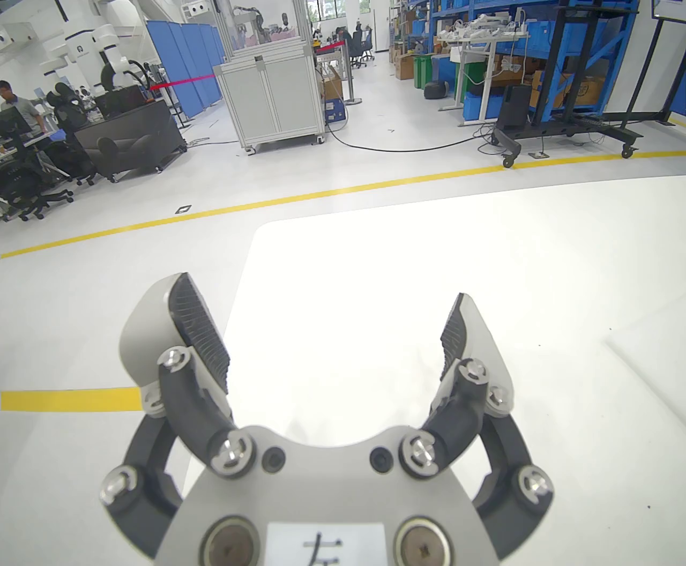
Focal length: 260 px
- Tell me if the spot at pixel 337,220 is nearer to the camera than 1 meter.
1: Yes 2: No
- 1
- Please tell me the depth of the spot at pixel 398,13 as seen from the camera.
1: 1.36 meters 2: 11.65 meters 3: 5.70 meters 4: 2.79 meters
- 3
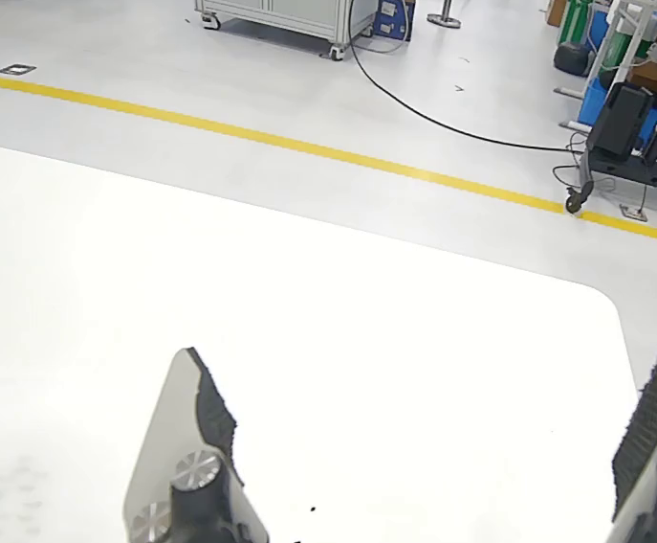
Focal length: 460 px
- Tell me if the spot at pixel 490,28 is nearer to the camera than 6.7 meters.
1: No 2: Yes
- 2
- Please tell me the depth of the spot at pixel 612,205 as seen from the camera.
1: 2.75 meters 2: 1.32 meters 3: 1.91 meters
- 3
